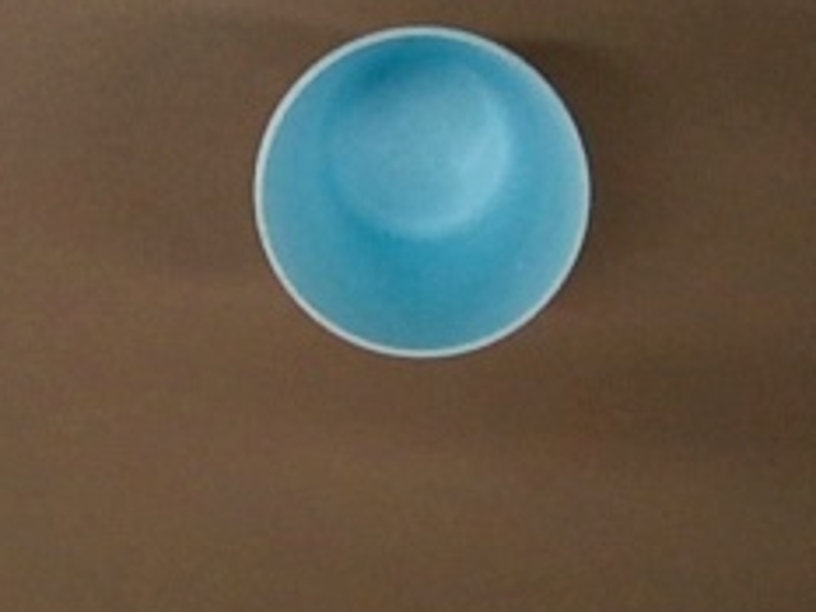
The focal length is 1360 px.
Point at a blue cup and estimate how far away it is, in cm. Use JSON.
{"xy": [425, 190], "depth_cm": 39.1}
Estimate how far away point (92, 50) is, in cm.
38.7
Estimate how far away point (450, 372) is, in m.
0.409
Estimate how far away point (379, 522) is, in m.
0.423
